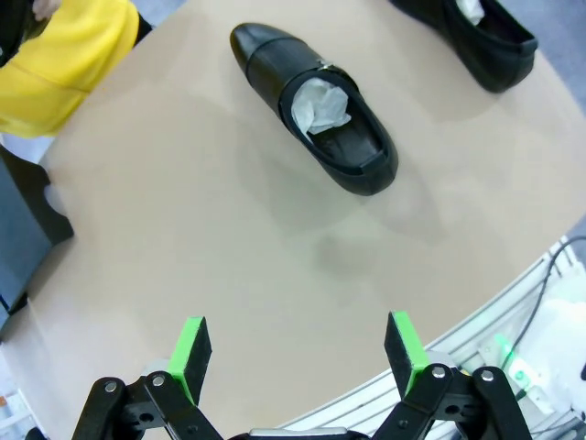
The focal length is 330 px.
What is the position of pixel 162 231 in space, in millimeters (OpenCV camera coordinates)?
(-179, 6, 433)

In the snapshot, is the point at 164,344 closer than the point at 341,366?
No

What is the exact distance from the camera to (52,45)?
0.378 m

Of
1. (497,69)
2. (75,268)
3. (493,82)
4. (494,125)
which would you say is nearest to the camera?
(497,69)

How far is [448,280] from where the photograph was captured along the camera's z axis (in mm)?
356

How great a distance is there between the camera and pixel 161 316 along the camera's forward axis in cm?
43.7

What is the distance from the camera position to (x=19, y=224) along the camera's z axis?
408 millimetres

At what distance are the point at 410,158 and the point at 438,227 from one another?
0.086 meters

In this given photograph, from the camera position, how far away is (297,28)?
38.7cm

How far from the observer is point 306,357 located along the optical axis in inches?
15.51

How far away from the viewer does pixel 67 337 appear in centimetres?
48.6

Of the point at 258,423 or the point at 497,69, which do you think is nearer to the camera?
the point at 497,69

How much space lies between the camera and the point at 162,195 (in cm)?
43.2

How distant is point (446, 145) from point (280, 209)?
212mm

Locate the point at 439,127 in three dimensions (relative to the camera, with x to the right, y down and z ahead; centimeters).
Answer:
(17.2, -11.7, 35.5)

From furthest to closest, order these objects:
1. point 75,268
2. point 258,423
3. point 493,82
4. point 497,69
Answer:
point 75,268 > point 258,423 > point 493,82 > point 497,69

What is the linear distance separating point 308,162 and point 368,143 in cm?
9.0

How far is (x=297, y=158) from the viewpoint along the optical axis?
391mm

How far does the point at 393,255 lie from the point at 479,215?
0.375 feet

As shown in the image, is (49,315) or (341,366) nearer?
(341,366)

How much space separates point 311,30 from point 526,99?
29.4 cm

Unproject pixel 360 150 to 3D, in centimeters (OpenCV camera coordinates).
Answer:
(6.9, -7.8, 33.1)

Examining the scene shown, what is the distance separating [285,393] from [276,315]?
0.361 ft
